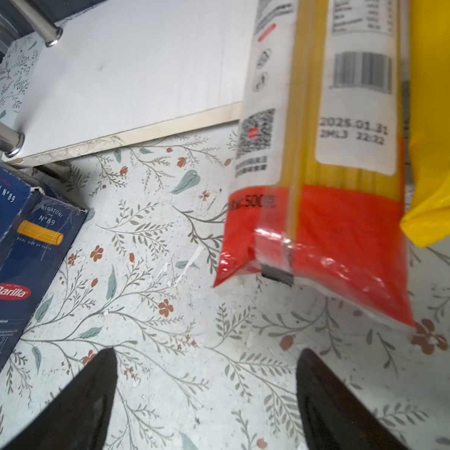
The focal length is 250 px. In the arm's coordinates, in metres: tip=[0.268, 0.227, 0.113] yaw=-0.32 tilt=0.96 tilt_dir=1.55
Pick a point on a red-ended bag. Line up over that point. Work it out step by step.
Red-ended bag: pixel (327, 233)
Spot straight below the gripper: (260, 353)
Gap right in the image ≈ 0.051 m
Gap up in the image ≈ 0.045 m
Image right, in the arm's axes = (cos(yaw), sin(yaw)) = (cos(-0.32), sin(-0.32)) = (0.949, -0.315)
Image up, in the arm's axes = (-sin(yaw), cos(yaw)) = (0.315, 0.949)
Move = gap right × image right + gap up × image up = 0.051 × (0.949, -0.315) + 0.045 × (0.315, 0.949) = (0.063, 0.027) m
New position = tip + move = (0.268, 0.227) + (0.063, 0.027) = (0.331, 0.254) m
Distance to move = √(0.063² + 0.027²) = 0.069 m
Lined up to begin with (within 0.02 m)? 0.069 ≥ 0.02, so no
